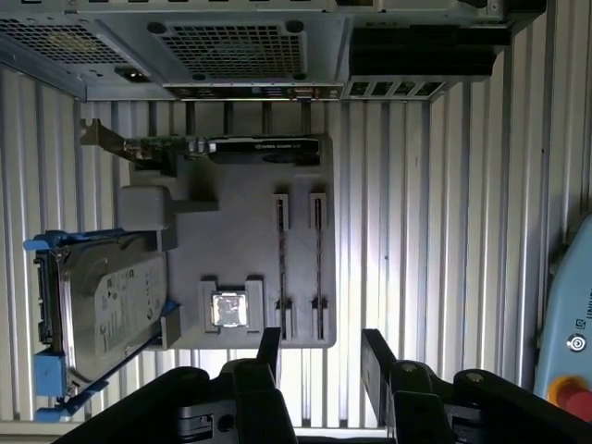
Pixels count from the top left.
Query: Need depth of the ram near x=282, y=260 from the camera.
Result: ~365 millimetres
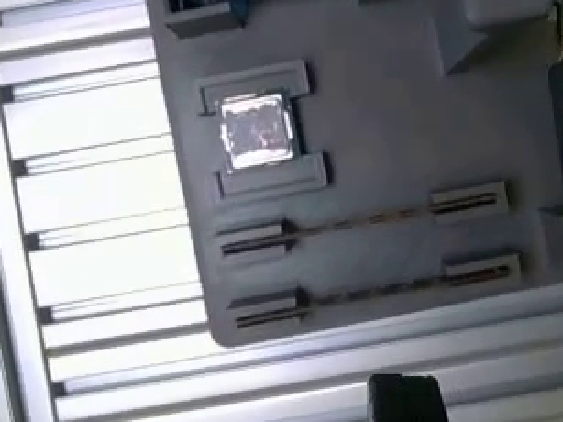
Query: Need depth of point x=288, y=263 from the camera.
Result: ~374 millimetres
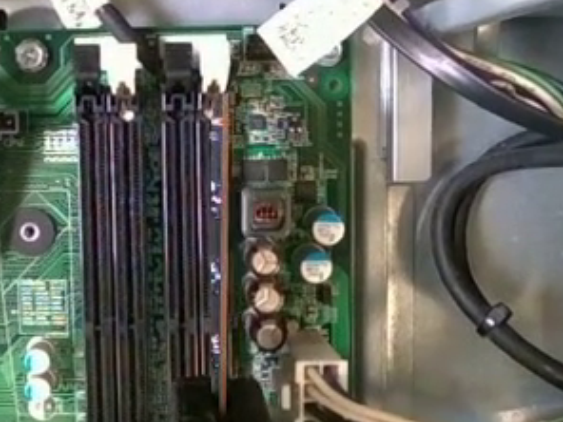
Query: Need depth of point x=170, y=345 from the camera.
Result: ~185 millimetres
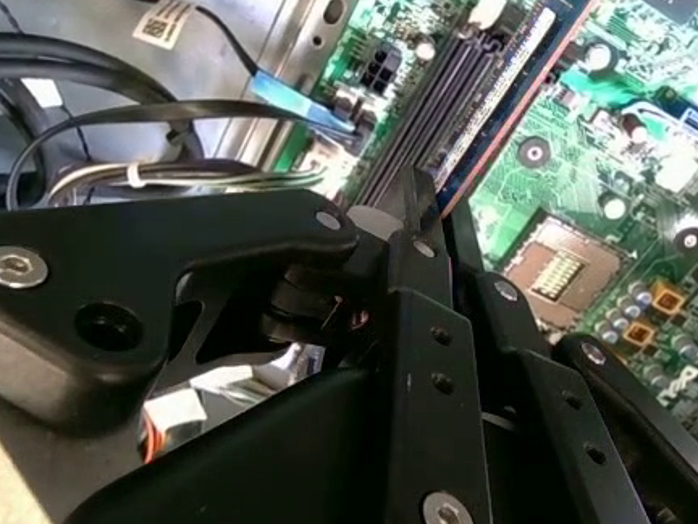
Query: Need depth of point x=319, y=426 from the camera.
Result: ~77 millimetres
